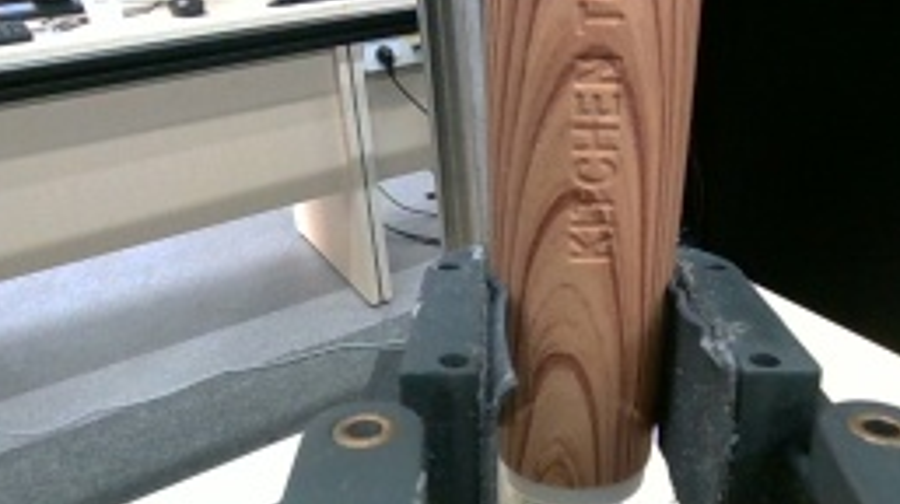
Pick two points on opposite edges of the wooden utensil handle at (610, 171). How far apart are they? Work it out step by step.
Real span ~ 2.3 cm
Edge pixels: (488, 171), (681, 171)
Apparent span = 681 - 488 = 193 px
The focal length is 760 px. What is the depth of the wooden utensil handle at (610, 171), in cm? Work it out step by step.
Depth = focal length * real span / apparent span = 760 * 2.3 / 193 = 9.1 cm
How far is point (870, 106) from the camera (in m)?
1.08
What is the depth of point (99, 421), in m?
1.32
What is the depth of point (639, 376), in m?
0.10
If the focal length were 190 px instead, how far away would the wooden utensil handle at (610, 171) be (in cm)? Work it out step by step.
Depth = focal length * real span / apparent span = 190 * 2.3 / 193 = 2.3 cm
